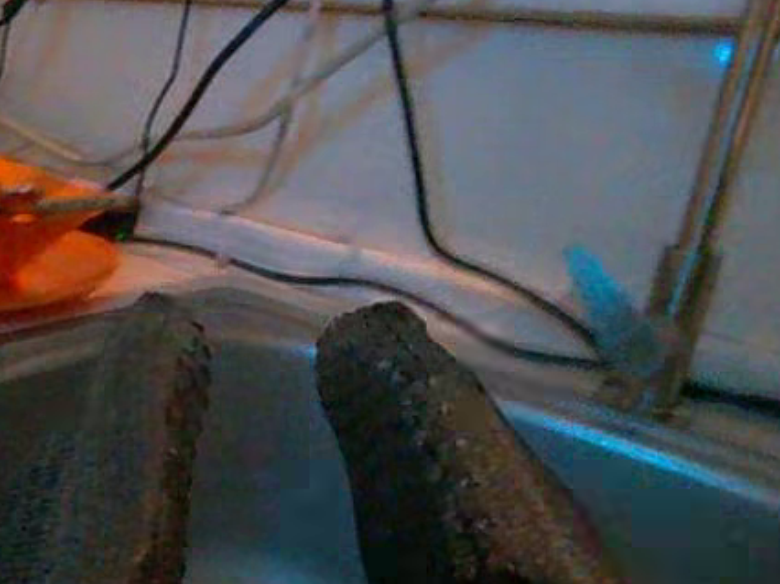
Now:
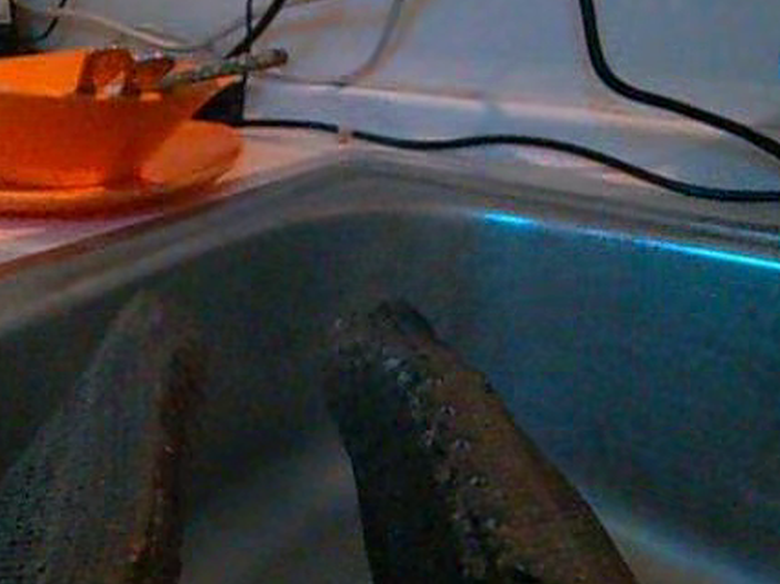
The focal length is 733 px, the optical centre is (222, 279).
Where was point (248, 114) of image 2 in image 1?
[138, 230]
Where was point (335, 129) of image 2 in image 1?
[215, 254]
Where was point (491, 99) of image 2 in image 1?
[353, 245]
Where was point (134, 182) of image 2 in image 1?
[8, 290]
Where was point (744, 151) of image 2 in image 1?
[549, 318]
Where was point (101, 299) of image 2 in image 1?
out of view
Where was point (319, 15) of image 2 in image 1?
[211, 149]
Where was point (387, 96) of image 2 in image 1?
[262, 230]
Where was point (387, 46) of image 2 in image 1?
[266, 186]
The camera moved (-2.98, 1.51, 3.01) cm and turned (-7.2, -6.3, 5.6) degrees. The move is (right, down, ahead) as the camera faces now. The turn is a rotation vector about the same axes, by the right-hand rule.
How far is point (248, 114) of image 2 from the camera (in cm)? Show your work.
Match in image 1: (138, 230)
Lens distortion: small
Without the rotation = (138, 230) rotated by (7.2, 6.3, -5.6) degrees = (209, 142)
Shift in x = 209 - 248 = -39 px
Pixels from centre = 209 - 222 = -13 px
Depth = (focal length * move right - pixels from centre * move ahead) / shift = (733 * (-2.98) - (-13) * 3.01) / (-39) = (-2184.34 - (-39.13)) / (-39) = -2145.21 / (-39) = 55.0 cm
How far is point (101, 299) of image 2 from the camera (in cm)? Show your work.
Match in image 1: out of view, so can't triangulate
Depth ~ 27.9 cm
